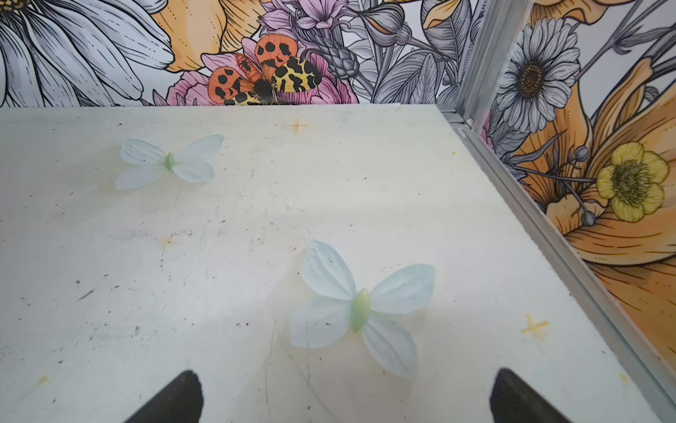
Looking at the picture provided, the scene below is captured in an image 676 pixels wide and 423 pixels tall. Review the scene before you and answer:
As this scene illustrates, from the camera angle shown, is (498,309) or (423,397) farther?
(498,309)

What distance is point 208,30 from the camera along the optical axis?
364 mm

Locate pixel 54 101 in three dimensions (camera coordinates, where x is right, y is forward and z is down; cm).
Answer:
(-36.6, 39.4, -13.3)

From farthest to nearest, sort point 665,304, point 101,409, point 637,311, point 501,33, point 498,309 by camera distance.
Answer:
point 501,33 → point 637,311 → point 665,304 → point 498,309 → point 101,409

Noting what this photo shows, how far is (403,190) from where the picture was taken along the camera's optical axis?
29.6 centimetres

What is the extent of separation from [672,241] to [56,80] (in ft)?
2.161

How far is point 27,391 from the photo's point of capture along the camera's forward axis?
16.5 centimetres

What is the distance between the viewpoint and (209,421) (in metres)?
0.159

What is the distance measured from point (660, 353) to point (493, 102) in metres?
0.330

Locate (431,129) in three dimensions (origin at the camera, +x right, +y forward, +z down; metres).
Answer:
(0.122, 0.380, -0.098)

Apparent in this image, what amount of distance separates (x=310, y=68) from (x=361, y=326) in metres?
0.338

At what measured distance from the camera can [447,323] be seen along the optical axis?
202 millimetres

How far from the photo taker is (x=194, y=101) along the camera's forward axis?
419 millimetres

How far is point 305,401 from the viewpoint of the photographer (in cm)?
16.7

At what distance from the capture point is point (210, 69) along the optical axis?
0.394 meters

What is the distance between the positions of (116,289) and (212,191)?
105mm

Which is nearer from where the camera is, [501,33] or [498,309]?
[498,309]

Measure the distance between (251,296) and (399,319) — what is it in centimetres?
10.6

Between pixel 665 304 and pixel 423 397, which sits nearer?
pixel 423 397

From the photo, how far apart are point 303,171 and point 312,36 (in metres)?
0.188

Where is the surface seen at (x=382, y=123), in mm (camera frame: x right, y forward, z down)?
(59, 383, -105)

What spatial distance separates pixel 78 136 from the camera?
1.082 feet

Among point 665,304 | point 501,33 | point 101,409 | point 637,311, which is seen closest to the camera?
point 101,409
